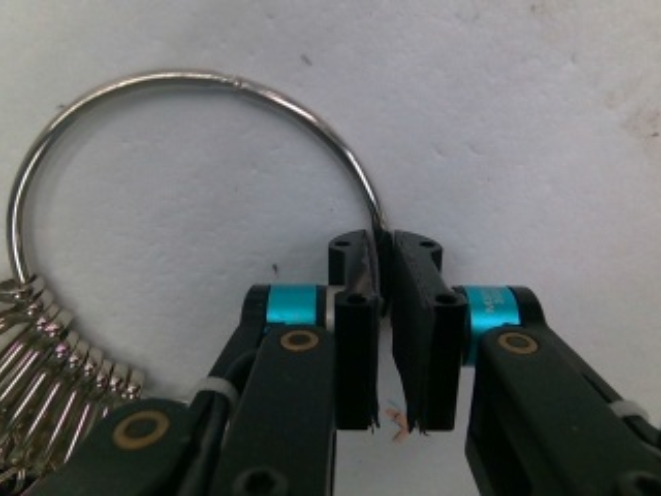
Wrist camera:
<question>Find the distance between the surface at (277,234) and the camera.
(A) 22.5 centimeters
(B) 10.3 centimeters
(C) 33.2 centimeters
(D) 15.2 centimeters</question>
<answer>(B) 10.3 centimeters</answer>
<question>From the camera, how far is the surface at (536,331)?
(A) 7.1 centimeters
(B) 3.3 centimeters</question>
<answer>(A) 7.1 centimeters</answer>
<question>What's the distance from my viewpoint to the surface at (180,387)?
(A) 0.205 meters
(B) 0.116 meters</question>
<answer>(B) 0.116 meters</answer>
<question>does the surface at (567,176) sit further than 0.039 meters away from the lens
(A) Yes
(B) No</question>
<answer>(A) Yes</answer>
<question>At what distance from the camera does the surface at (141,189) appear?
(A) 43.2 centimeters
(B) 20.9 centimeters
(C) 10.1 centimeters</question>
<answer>(C) 10.1 centimeters</answer>
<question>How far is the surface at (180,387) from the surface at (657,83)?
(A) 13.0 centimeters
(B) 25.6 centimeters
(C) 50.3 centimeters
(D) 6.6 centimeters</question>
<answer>(A) 13.0 centimeters</answer>
